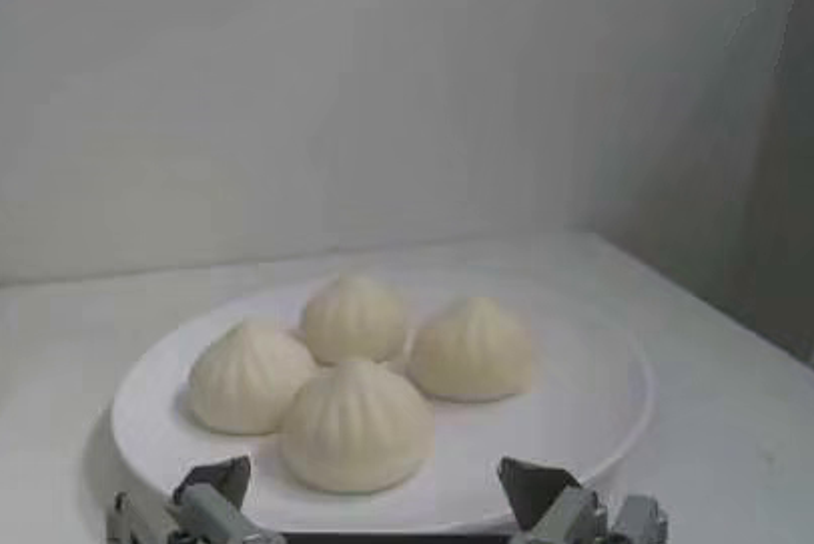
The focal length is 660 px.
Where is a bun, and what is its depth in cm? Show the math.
Location: (357, 422)
Edges: (305, 482), (407, 380)
Size in the image = √((407 − 305)² + (482 − 380)²) = 144 px
Physical size ≈ 7.2 cm
Depth = focal length × physical size ÷ size in the image = 660 × 7.2 ÷ 144 = 33.0 cm
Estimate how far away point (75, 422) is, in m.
0.423
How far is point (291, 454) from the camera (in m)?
0.330
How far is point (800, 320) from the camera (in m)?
0.804
